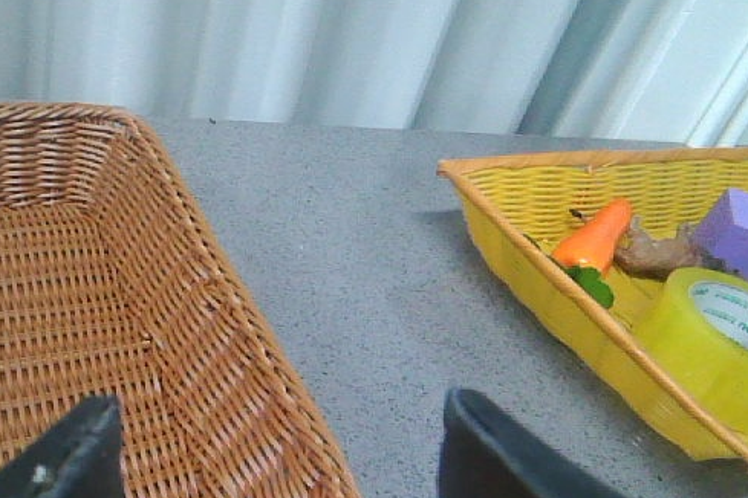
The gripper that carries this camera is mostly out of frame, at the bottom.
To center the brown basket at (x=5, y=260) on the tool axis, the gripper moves 14.8 centimeters to the left and 7.2 centimeters down.
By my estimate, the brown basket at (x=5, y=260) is 42.1 centimeters from the camera.
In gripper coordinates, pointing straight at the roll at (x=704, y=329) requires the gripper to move down.
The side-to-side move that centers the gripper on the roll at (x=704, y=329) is 26.7 centimeters to the right.
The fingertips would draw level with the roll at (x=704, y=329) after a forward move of 32.6 centimeters.
